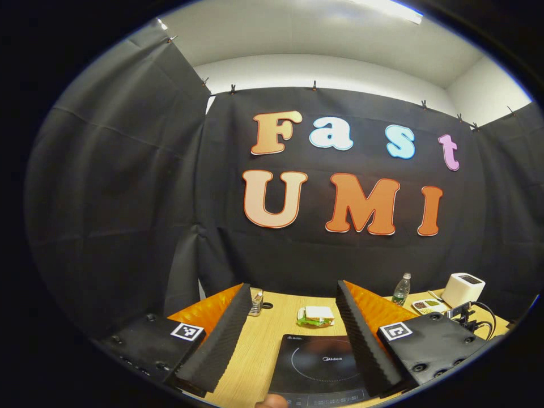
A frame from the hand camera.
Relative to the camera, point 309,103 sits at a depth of 90.5 cm.
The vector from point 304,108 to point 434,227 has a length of 107.2 cm.
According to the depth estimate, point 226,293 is 12.4 cm from the camera.
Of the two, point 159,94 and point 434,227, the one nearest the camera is point 159,94.
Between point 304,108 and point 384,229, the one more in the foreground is point 384,229.
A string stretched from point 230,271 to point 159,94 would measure 113.0 cm.
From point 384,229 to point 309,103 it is 89.8 cm.
